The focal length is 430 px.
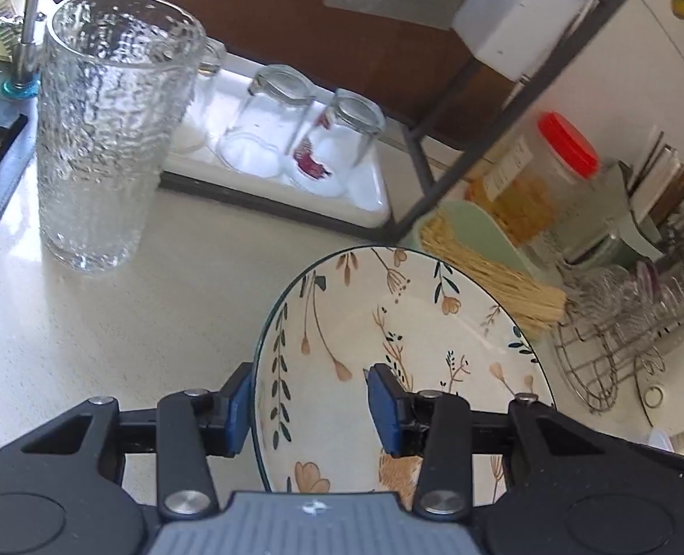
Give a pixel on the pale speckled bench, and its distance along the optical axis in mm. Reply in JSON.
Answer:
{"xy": [98, 326], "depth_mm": 233}

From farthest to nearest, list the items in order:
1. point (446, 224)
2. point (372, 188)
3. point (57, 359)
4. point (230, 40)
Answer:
1. point (372, 188)
2. point (446, 224)
3. point (230, 40)
4. point (57, 359)

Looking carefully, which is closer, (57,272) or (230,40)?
(57,272)

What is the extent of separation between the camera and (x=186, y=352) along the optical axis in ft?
0.83

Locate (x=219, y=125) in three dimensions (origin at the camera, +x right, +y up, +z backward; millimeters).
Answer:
(-103, 130, -343)

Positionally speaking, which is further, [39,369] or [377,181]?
[377,181]

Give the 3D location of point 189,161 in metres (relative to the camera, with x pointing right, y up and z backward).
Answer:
(-0.117, 0.089, -0.312)

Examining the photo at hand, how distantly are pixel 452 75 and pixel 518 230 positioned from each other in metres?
0.22

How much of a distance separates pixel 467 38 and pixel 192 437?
0.29 m

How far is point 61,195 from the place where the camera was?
19.2 cm

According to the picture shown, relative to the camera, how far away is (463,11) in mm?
265

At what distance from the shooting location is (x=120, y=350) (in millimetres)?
233

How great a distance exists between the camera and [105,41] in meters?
0.18

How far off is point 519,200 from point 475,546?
0.48m

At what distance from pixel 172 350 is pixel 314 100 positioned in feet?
0.71

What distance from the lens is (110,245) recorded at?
237 mm

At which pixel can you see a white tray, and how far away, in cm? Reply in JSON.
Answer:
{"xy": [370, 199], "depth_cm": 39.8}

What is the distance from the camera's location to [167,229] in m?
0.29

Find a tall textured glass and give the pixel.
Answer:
[109,130]

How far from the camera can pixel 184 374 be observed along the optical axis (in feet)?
0.81
